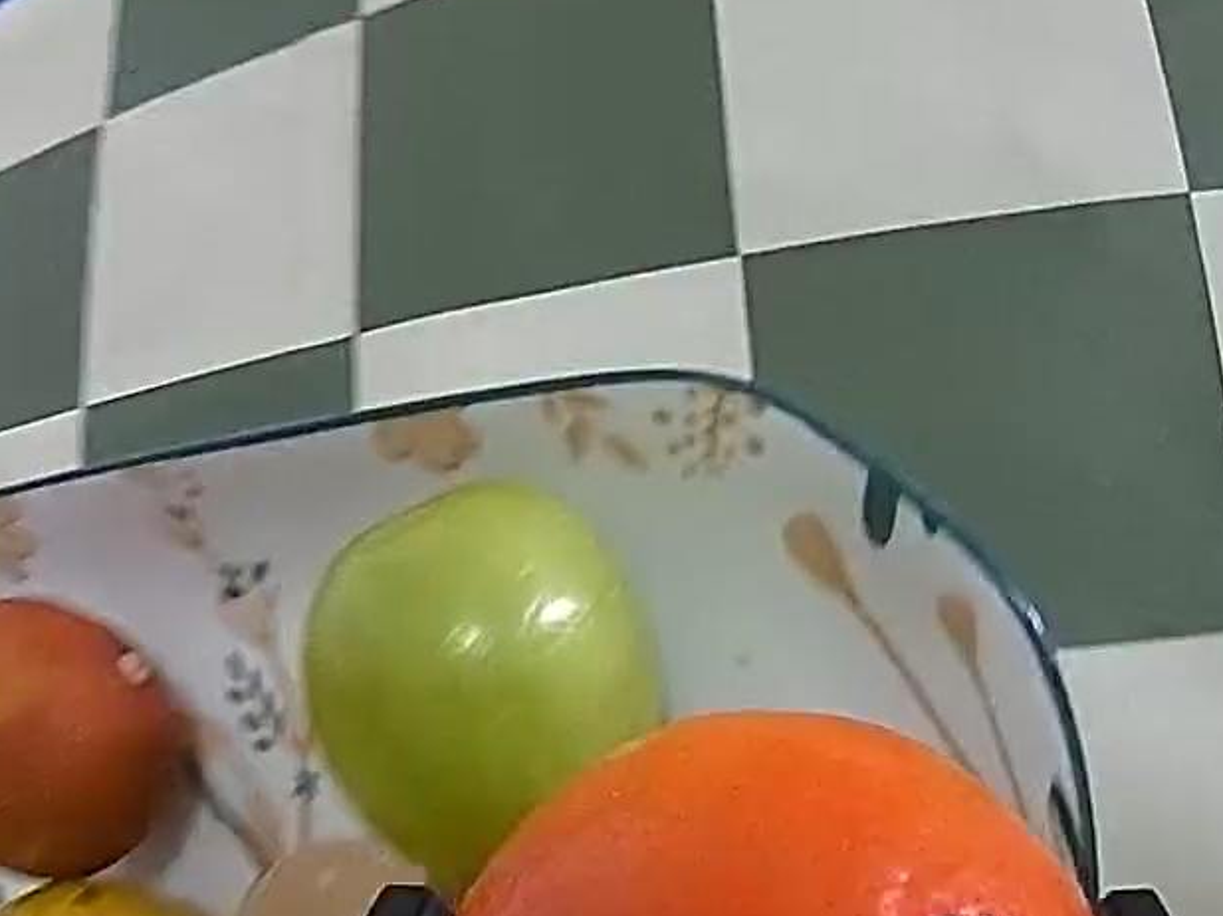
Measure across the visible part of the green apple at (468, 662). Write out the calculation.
Real size ≈ 5.2 cm
Edges: (333, 777), (607, 546)
Apparent size = √((607 − 333)² + (777 − 546)²) = 358 px
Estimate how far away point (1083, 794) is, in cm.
16.1
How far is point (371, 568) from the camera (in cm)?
16.3
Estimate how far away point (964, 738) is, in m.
0.176
